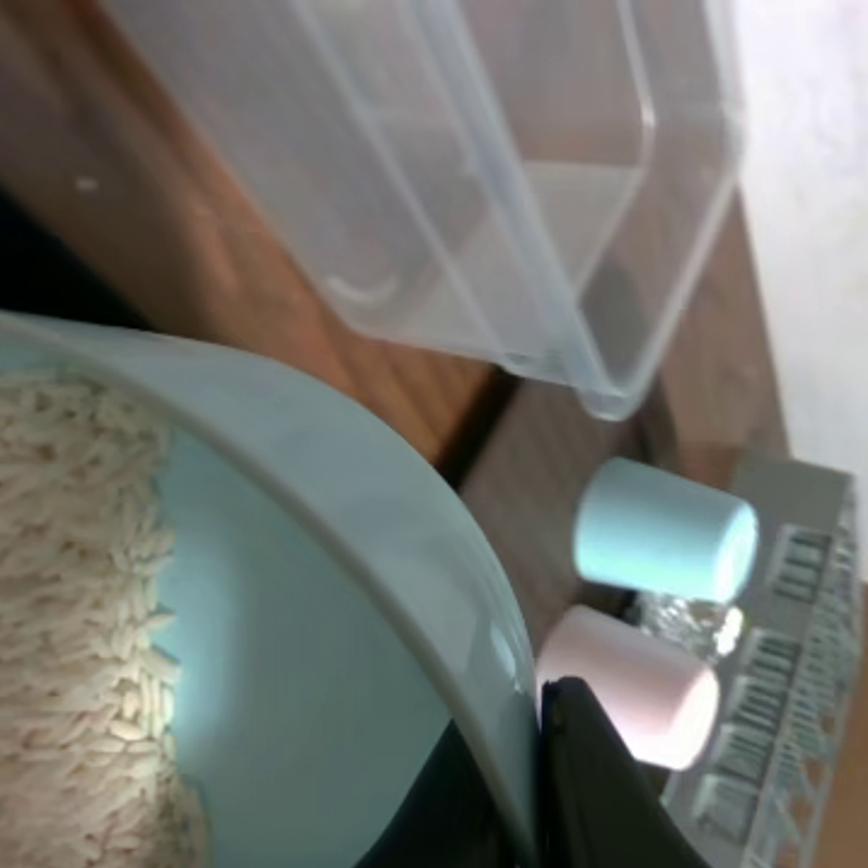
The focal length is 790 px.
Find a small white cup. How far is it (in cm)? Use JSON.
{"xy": [666, 533], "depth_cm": 42.2}
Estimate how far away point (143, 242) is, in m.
0.20
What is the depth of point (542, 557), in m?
0.42
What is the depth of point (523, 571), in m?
0.40
